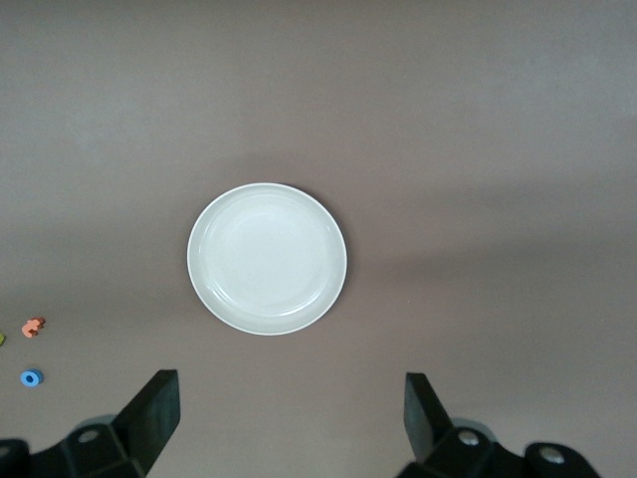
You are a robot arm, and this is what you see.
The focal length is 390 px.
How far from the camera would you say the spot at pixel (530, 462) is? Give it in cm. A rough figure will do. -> approximately 10cm
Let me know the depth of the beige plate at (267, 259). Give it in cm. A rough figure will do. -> approximately 50cm
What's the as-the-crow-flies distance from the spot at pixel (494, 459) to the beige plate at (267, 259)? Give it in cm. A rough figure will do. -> approximately 42cm
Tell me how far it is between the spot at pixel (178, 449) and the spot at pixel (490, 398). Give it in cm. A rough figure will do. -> approximately 47cm
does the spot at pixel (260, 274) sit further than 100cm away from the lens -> no
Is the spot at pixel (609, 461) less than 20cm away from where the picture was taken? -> no
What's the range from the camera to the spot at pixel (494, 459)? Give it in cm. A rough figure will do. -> approximately 10cm
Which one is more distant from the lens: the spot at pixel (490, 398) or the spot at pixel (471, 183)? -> the spot at pixel (490, 398)
